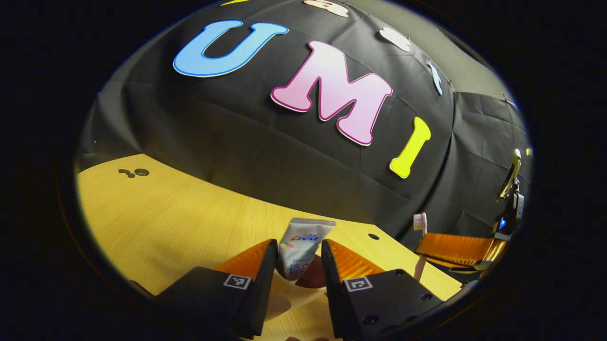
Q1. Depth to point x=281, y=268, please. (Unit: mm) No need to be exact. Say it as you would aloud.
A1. One hundred sixteen millimetres.

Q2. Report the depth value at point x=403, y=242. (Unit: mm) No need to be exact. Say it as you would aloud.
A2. Six hundred ninety-three millimetres.

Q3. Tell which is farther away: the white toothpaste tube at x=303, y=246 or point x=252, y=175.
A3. Point x=252, y=175.

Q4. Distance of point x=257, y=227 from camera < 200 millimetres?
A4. No.

